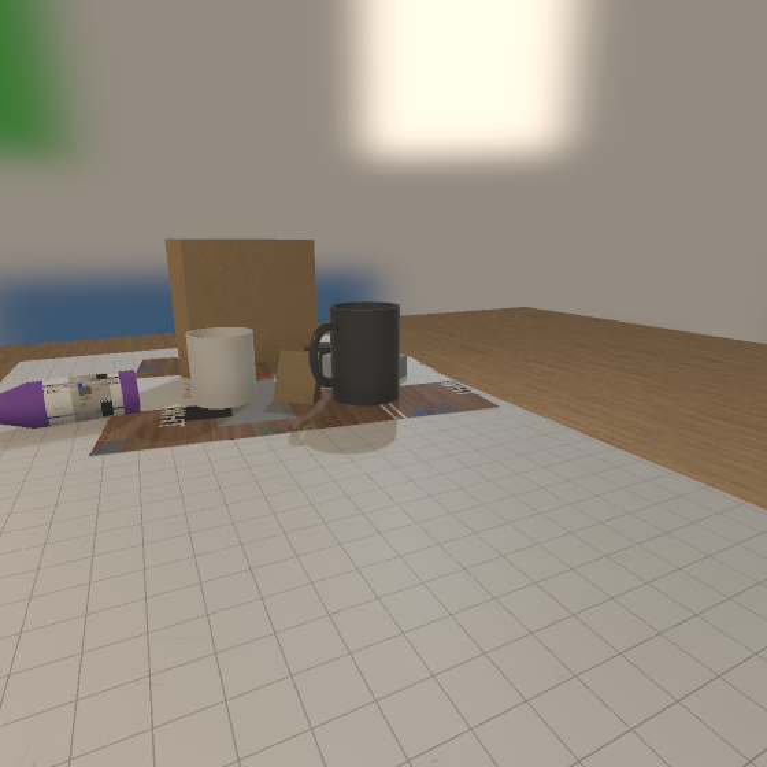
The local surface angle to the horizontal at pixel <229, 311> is 90°.
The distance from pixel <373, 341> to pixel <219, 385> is 17.0 cm.
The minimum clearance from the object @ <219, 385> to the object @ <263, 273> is 3.5 cm.
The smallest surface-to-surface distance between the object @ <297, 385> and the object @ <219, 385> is 2.2 cm.
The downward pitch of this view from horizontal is 16°.
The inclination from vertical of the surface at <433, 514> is 90°.
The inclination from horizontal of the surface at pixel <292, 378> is 65°.
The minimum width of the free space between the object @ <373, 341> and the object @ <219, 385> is 7.3 cm.
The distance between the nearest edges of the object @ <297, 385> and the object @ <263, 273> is 14.3 cm.
